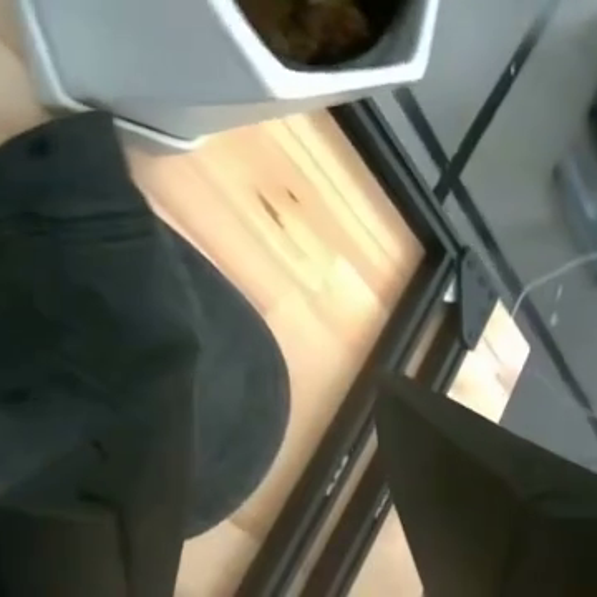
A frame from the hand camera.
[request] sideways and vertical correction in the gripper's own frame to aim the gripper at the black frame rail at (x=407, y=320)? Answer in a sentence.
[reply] It's 4.3 inches to the right and 3.8 inches down in the gripper's frame.
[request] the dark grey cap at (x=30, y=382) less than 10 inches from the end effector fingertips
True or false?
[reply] True
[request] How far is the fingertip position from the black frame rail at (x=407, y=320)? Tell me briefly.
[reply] 12.1 inches.
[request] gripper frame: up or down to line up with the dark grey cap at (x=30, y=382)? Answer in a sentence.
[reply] For pointing at the dark grey cap at (x=30, y=382), the required vertical shift in the gripper frame is down.
